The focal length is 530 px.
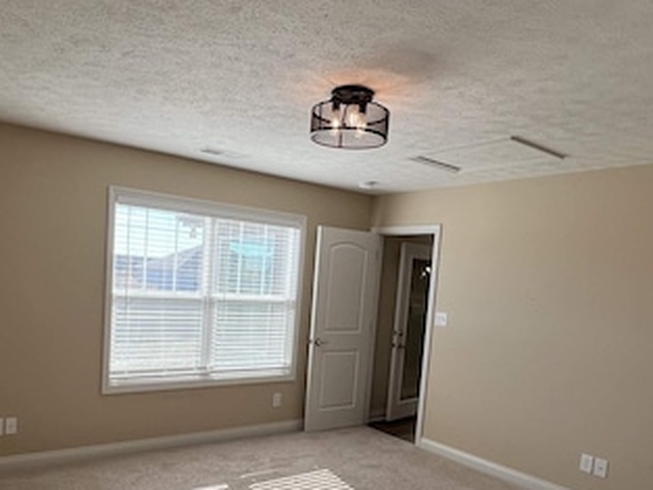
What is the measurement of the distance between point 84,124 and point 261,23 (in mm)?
1953

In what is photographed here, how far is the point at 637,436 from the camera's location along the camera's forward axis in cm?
366

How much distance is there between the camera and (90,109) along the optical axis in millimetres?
3184

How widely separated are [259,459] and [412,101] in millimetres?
2973

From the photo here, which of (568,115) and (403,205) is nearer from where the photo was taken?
(568,115)

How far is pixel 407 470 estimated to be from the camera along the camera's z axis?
14.1ft

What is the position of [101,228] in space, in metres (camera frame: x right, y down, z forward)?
(-1.72, -0.11, 3.96)

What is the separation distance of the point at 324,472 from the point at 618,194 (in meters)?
2.92

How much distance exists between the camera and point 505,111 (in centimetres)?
295

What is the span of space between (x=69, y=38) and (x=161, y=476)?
9.50 feet

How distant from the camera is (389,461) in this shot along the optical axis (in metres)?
4.46

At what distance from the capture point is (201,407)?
4485mm

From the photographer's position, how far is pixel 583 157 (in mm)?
3844

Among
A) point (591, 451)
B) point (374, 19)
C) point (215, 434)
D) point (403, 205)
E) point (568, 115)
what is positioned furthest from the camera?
point (403, 205)

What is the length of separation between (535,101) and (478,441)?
2.93 metres

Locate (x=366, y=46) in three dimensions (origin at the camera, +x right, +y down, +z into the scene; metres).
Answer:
(0.13, -0.74, 2.26)

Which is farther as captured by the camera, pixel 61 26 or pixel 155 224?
pixel 155 224

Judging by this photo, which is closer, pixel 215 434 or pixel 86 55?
pixel 86 55

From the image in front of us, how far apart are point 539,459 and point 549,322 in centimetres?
107

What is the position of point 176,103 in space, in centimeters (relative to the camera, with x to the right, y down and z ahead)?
(-84, -74, 300)

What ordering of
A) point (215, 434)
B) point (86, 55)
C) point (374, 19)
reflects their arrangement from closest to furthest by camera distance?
point (374, 19) < point (86, 55) < point (215, 434)

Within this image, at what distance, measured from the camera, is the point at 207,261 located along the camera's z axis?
4.56 m

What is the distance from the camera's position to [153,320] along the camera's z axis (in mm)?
4253
